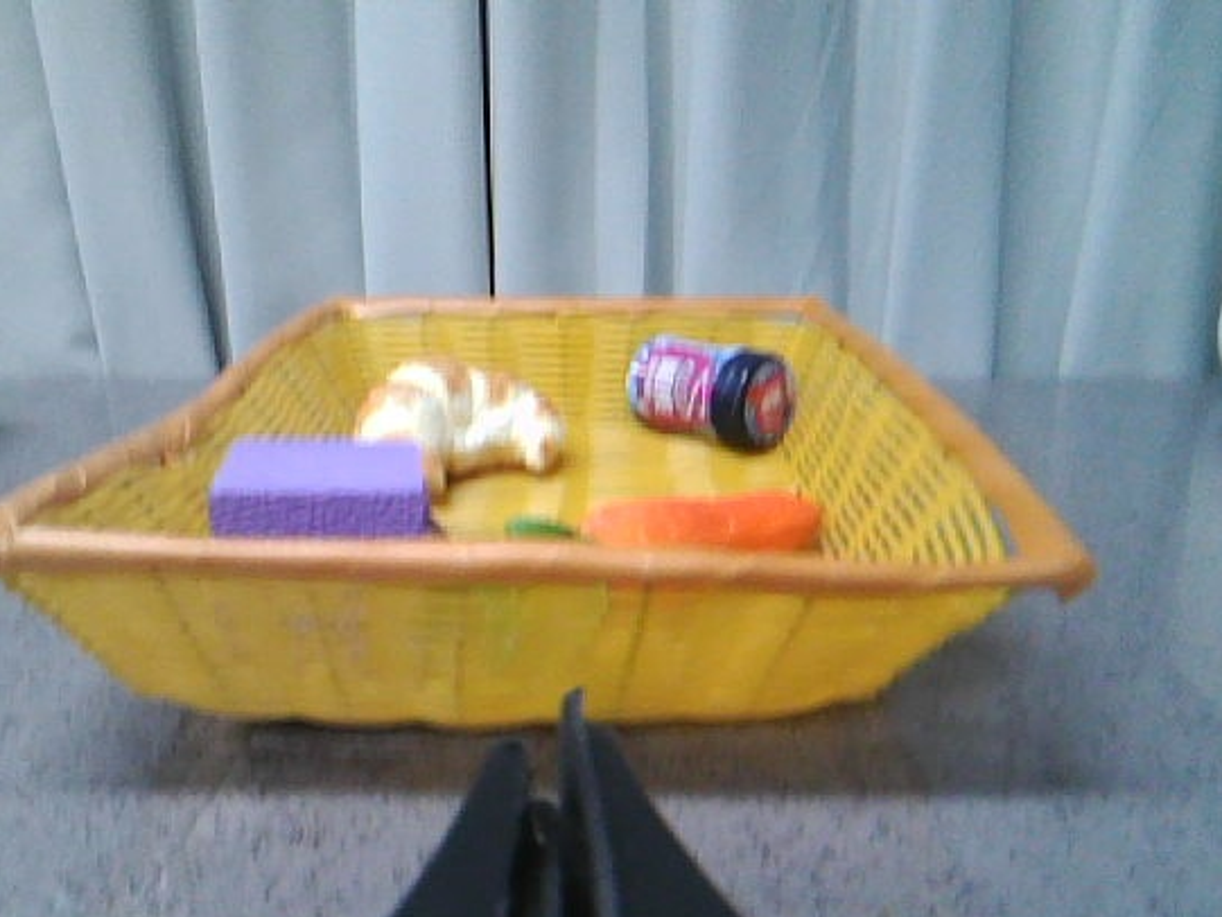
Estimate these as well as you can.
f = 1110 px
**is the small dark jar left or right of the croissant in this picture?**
Right.

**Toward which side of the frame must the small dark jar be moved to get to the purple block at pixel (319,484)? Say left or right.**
Left.

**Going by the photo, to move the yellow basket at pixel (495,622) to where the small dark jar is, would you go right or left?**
Right.

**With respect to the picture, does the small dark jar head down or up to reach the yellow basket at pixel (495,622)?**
Down.

